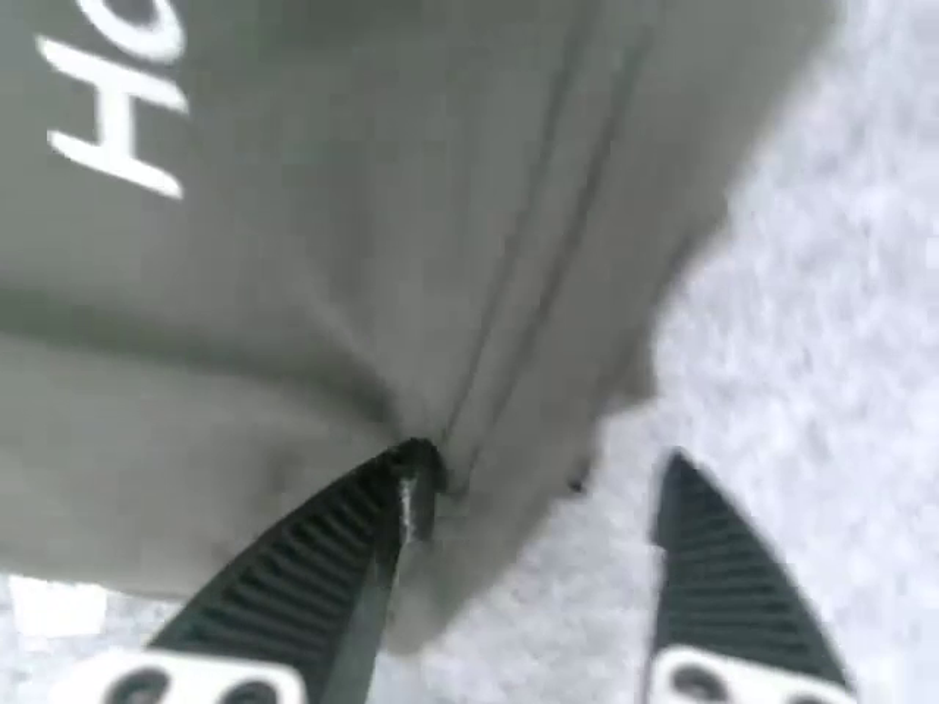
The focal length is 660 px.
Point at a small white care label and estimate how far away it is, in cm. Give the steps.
Position in the image: (50, 609)
Edges: (14, 606), (104, 614)
Size in pixels = √((104 - 14)² + (614 - 606)²) = 90 px
True size ≈ 2.6 cm
Distance = focal length · true size / size in pixels = 660 · 2.6 / 90 = 19.1 cm
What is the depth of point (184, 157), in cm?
11.0
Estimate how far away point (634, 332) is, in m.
0.131
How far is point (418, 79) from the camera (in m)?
0.103
